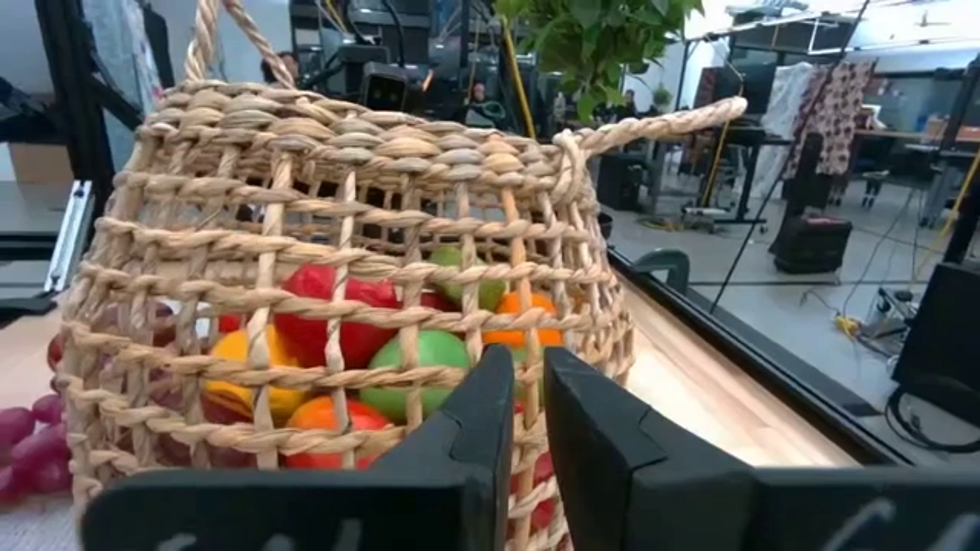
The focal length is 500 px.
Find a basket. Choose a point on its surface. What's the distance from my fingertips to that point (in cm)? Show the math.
Where the fingertips would meet: at (535, 363), depth ≈ 10.9 cm
Basket: at (372, 189), depth ≈ 20.1 cm
Forward = object depth - fingertip depth = 20.1 - 10.9 = 9.2 cm
Right of the fingertips ≈ -5.7 cm
Down from the fingertips ≈ -5.5 cm
Total distance = √(forward² + right² + down²) = √(9.2² + (-5.7)² + (-5.5)²) = 12.1 cm
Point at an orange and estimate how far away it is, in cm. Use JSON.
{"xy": [512, 306], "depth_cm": 20.6}
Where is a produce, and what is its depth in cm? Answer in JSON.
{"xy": [440, 345], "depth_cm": 19.4}
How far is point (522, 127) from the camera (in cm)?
150.5
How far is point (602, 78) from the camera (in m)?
0.581
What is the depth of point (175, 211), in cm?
19.1
